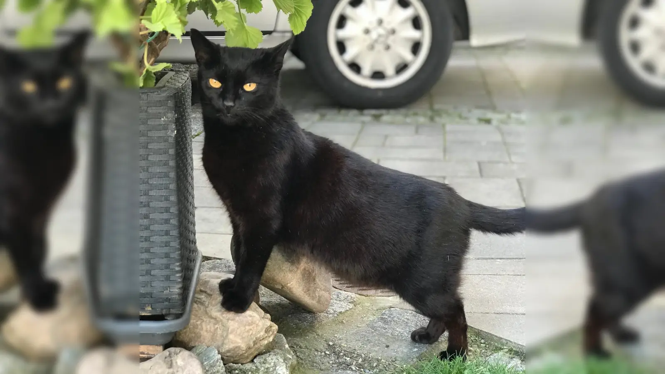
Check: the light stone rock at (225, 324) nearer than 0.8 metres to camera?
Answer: no
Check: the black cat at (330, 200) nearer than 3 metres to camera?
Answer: yes
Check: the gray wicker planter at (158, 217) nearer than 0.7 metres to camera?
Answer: no
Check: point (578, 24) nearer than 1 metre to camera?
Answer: yes
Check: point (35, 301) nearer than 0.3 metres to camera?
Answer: no
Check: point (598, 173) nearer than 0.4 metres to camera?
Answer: no
